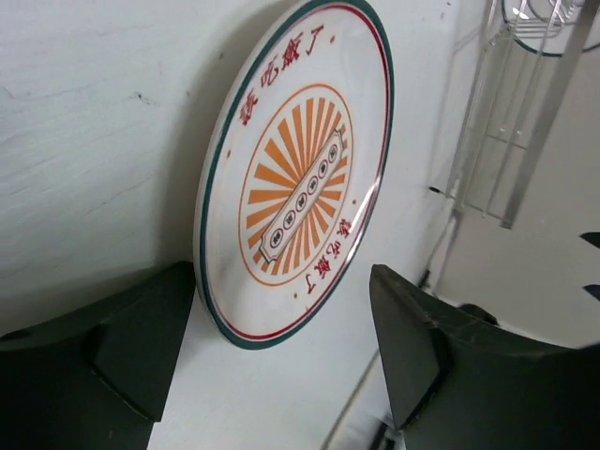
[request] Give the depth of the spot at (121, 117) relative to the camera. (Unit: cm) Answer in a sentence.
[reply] Measured from the camera, the spot at (121, 117) is 10.6 centimetres away.
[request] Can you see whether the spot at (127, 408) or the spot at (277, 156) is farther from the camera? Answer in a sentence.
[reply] In this photo, of the spot at (127, 408) and the spot at (277, 156), the more distant one is the spot at (277, 156).
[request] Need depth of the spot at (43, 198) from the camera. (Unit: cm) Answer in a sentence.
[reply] Looking through the camera, the spot at (43, 198) is about 9.5 centimetres away.
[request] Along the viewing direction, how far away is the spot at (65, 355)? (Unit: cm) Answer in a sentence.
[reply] From where the picture was taken, the spot at (65, 355) is about 7.0 centimetres away.
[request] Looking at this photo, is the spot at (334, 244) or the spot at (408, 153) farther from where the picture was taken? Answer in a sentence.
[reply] Of the spot at (334, 244) and the spot at (408, 153), the one farther from the camera is the spot at (408, 153).
